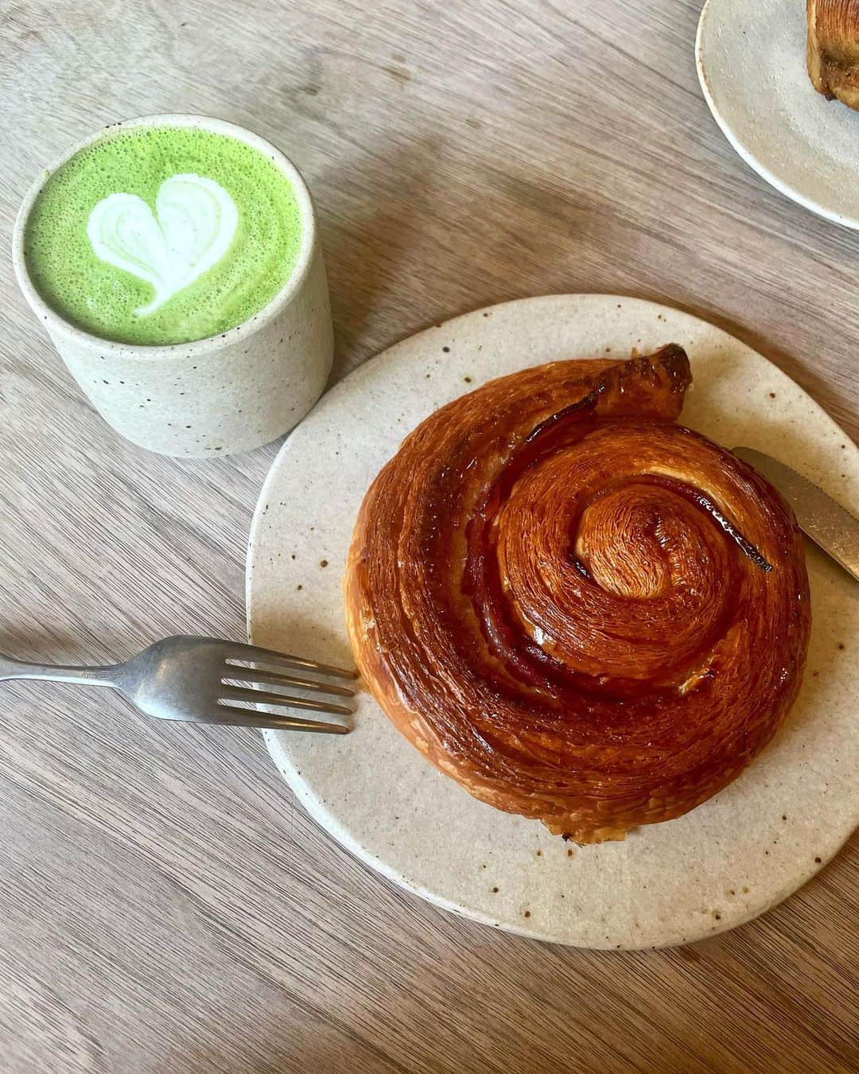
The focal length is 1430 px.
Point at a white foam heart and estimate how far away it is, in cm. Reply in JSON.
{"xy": [165, 233], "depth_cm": 39.7}
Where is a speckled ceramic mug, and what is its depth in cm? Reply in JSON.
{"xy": [206, 370], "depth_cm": 38.8}
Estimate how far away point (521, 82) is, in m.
0.509
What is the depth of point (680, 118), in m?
0.505
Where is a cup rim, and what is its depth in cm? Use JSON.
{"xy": [192, 344], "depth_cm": 38.1}
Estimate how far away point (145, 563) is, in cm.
44.6
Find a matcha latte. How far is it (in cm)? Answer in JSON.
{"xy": [163, 234], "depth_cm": 39.6}
